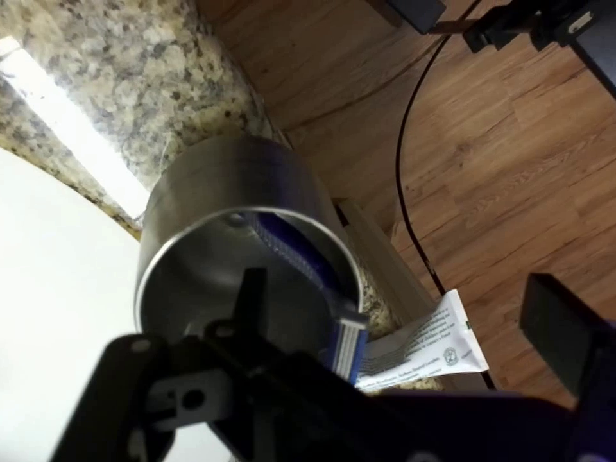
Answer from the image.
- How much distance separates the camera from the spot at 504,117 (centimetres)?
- around 126 cm
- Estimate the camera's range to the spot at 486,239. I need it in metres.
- around 1.42 m
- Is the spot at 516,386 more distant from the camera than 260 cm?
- no
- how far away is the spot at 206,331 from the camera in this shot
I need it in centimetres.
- around 11 cm
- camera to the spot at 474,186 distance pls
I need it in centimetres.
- around 133 cm
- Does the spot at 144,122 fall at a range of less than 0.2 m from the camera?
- no
